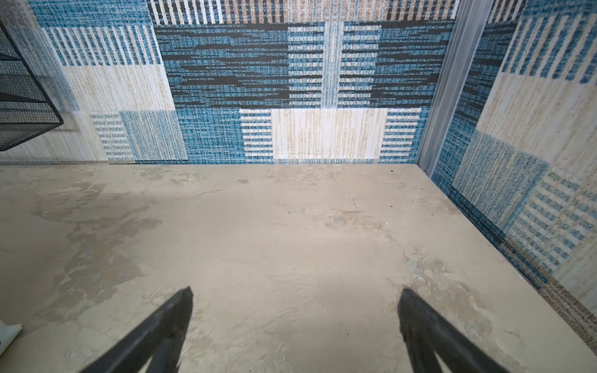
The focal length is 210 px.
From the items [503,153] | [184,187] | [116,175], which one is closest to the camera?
[503,153]

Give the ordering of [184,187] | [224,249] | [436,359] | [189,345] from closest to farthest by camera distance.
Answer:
[436,359], [189,345], [224,249], [184,187]

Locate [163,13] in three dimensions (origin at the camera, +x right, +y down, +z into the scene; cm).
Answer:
(-24.1, -29.2, 38.2)

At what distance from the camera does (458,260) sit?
260mm

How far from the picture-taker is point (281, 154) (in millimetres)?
509

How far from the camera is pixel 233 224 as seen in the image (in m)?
0.32

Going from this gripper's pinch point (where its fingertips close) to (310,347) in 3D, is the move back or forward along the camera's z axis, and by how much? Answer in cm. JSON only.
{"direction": "forward", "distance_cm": 9.3}

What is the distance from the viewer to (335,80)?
16.98 inches

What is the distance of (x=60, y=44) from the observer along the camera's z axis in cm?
40.8

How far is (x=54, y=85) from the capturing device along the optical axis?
0.44 m

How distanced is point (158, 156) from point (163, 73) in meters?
0.18

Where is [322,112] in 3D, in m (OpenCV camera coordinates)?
(0.060, -0.148, 0.461)

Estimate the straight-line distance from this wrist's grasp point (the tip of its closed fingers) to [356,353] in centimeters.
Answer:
13.6

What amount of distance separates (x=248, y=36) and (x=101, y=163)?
0.47m

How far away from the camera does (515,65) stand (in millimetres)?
298

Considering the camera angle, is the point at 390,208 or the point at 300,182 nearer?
the point at 390,208

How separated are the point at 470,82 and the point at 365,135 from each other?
0.20 metres

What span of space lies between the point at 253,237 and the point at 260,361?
140 mm

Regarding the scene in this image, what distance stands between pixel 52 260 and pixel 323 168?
432mm

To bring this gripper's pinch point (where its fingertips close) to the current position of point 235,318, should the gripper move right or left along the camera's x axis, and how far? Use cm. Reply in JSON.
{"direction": "left", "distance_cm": 5.7}

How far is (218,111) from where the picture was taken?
0.47 metres

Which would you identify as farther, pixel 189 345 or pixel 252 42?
pixel 252 42

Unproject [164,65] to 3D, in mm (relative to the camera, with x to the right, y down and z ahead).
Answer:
(-264, -224, 424)

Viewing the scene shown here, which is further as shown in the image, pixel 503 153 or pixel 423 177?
pixel 423 177

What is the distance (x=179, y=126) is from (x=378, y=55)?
0.45m

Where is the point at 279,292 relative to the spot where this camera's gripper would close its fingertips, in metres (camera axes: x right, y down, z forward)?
(-0.015, 0.060, 0.134)

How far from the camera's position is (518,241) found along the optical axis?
0.30 metres
